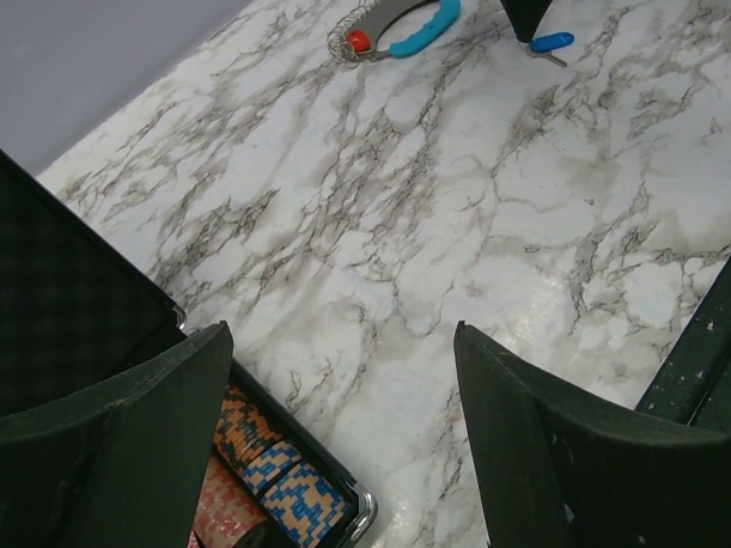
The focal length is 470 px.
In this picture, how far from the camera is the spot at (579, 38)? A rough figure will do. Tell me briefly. Roughly 20 inches.
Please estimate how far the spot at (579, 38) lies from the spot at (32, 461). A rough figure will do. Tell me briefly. I'd say 24 inches.
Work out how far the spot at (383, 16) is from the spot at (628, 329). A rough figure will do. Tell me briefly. I'd say 19 inches.
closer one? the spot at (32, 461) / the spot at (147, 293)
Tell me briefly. Should be the spot at (32, 461).
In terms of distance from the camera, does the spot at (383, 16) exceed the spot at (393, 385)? yes
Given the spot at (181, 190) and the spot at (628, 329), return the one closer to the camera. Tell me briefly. That's the spot at (628, 329).
